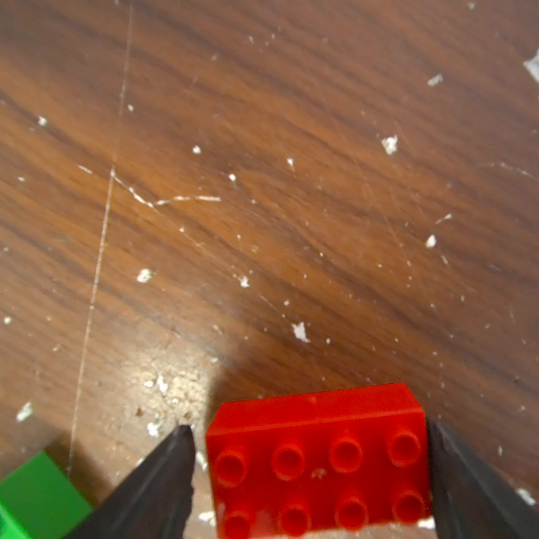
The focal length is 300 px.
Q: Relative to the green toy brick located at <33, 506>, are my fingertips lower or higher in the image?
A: higher
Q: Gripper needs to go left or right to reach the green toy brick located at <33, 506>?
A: left
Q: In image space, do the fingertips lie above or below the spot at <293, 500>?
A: above
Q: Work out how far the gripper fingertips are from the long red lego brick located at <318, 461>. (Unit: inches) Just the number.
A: 0.7
